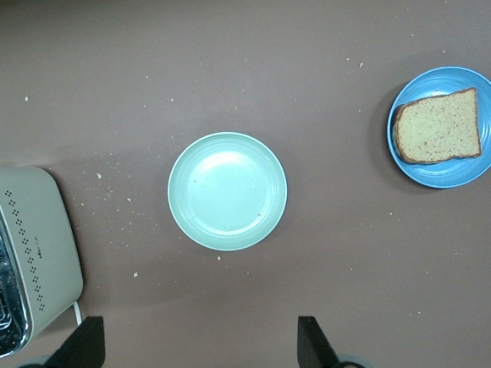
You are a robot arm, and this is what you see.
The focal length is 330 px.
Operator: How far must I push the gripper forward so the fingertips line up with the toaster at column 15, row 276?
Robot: roughly 23.0 cm
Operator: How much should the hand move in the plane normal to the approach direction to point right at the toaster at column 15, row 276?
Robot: left by 24.4 cm, down by 5.3 cm
